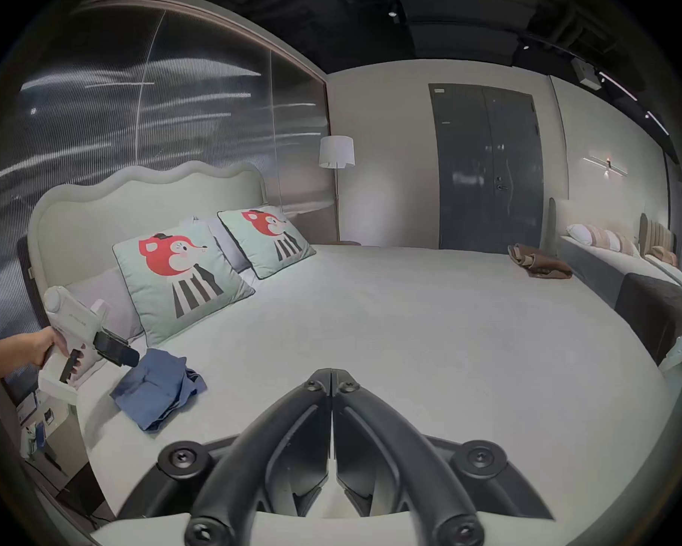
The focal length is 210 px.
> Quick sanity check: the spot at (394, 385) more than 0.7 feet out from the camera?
Yes.
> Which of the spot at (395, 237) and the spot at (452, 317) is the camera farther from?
The spot at (395, 237).
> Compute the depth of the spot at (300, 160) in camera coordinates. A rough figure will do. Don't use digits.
Seven feet.
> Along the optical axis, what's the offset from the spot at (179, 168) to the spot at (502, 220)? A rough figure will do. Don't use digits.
Four feet.
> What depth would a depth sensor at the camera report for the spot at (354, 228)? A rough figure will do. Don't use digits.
Ten feet.
